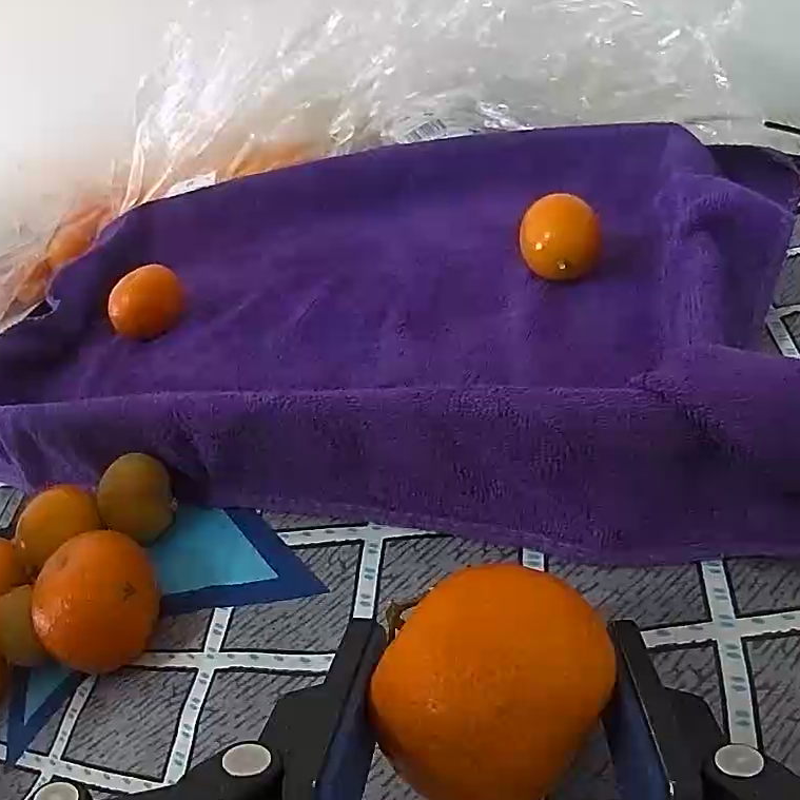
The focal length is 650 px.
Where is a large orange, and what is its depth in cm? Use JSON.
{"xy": [491, 685], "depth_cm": 9.0}
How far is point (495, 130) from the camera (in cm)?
31.3
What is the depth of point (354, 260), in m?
0.28
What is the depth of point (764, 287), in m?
0.18
